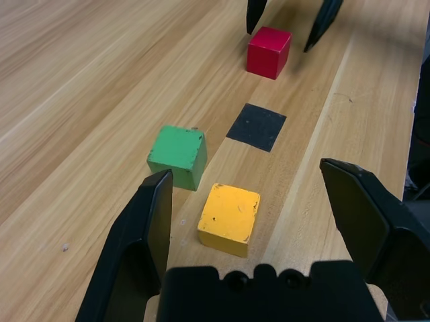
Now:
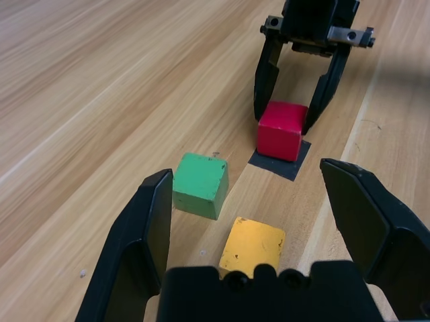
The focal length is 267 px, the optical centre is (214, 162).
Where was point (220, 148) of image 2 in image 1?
[198, 123]
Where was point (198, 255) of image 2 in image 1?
[179, 224]
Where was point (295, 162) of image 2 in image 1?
[271, 134]
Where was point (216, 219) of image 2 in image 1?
[195, 189]
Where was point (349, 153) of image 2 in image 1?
[322, 124]
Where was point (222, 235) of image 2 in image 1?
[202, 205]
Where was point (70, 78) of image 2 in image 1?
[44, 59]
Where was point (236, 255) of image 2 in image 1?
[213, 218]
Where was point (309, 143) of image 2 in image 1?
[284, 117]
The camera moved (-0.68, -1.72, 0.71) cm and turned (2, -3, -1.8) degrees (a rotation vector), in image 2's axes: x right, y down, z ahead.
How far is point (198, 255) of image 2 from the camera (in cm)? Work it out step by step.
Same point in image 1: (179, 224)
Lens distortion: small
Without the rotation = (179, 224) rotated by (-2, 3, 1.8) degrees = (191, 233)
Parallax in y = 233 − 255 = -22 px
Pixels from centre = 233 − 162 = 71 px
Depth = (focal length × move down − pixels from centre × move ahead) ÷ parallax = (267 × (-1.72) − 71 × 0.71) ÷ (-22) = (-459.24 − 50.41) ÷ (-22) = -509.65 ÷ (-22) = 23.2 cm
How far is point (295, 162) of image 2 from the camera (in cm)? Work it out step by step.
Same point in image 1: (271, 134)
Lens distortion: small
Without the rotation = (271, 134) rotated by (-2, 3, 1.8) degrees = (286, 145)
Parallax in y = 145 − 162 = -17 px
Pixels from centre = 145 − 162 = -17 px
Depth = (focal length × move down − pixels from centre × move ahead) ÷ parallax = (267 × (-1.72) − (-17) × 0.71) ÷ (-17) = (-459.24 − (-12.07)) ÷ (-17) = -447.17 ÷ (-17) = 26.3 cm
